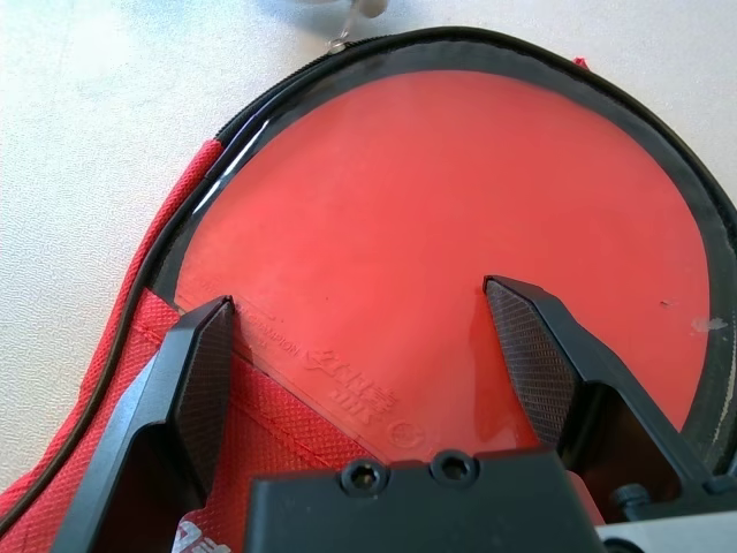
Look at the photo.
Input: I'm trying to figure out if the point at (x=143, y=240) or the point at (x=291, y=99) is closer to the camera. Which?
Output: the point at (x=143, y=240)
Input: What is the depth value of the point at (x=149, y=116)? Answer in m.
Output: 0.161 m
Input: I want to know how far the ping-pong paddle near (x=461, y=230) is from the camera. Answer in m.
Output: 0.136 m
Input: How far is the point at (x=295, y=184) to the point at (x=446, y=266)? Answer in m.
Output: 0.053 m
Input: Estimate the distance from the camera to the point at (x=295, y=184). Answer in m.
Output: 0.141 m
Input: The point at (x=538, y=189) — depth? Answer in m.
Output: 0.142 m
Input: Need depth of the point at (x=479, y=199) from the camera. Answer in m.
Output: 0.140 m
